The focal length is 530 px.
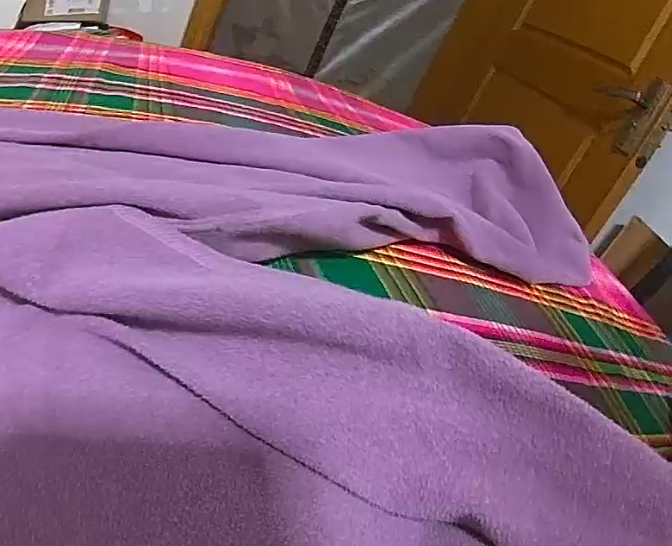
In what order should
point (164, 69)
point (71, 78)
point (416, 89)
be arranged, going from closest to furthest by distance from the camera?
point (71, 78), point (164, 69), point (416, 89)

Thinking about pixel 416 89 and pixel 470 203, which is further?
pixel 416 89

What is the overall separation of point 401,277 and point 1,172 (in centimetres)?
20.3

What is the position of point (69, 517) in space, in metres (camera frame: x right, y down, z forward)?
(-0.064, 0.055, 0.104)

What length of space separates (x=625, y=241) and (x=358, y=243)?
1114 mm

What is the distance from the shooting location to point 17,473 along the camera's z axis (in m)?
0.107

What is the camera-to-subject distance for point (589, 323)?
0.375 metres

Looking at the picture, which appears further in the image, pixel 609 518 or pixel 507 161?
pixel 507 161

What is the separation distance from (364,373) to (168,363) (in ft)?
0.198

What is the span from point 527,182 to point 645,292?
70.5cm

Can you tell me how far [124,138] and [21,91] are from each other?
0.441 feet

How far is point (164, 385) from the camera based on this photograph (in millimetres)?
147

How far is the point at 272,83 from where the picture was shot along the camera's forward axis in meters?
0.568

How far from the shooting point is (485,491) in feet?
0.483

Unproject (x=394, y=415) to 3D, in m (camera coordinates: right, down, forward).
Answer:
(0.018, 0.042, 0.155)

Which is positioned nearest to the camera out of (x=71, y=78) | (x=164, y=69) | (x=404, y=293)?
(x=404, y=293)

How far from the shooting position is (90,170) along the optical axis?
0.232 meters

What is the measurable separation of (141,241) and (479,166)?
0.304 m

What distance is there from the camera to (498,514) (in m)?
0.144

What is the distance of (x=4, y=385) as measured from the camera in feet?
0.411

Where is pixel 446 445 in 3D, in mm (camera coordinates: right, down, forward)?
(34, 51, 152)

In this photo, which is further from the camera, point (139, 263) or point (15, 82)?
point (15, 82)

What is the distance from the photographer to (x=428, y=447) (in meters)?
0.151
